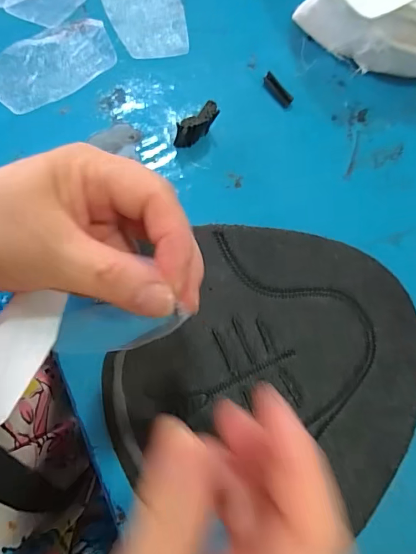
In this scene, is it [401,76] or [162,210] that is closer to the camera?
[162,210]

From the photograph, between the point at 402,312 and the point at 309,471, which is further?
the point at 402,312

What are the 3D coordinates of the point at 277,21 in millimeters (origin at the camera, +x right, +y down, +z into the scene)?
(49, -191, 318)

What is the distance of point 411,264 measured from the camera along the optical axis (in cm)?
28.5

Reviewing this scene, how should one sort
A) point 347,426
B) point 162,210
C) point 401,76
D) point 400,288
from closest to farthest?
point 162,210
point 347,426
point 400,288
point 401,76

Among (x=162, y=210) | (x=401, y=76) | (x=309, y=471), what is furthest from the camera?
(x=401, y=76)

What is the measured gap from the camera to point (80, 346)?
241mm

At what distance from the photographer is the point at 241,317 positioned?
0.829 feet

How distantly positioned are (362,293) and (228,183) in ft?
0.353

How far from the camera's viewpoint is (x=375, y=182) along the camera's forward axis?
294mm

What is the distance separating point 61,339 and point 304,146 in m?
0.203

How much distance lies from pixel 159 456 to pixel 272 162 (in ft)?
0.694

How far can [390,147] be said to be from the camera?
303 millimetres

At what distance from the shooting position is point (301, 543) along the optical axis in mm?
128

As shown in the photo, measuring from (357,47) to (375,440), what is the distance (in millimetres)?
251

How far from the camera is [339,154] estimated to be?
0.972 feet

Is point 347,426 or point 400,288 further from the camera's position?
point 400,288

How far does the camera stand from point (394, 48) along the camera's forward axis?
28.2cm

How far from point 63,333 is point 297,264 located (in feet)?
0.478

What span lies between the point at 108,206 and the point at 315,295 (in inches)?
5.62

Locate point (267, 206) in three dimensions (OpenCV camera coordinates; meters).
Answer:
(0.037, -0.046, 0.280)

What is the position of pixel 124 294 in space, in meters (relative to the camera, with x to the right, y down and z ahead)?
(-0.034, 0.007, 0.165)

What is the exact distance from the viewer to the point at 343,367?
0.255 metres
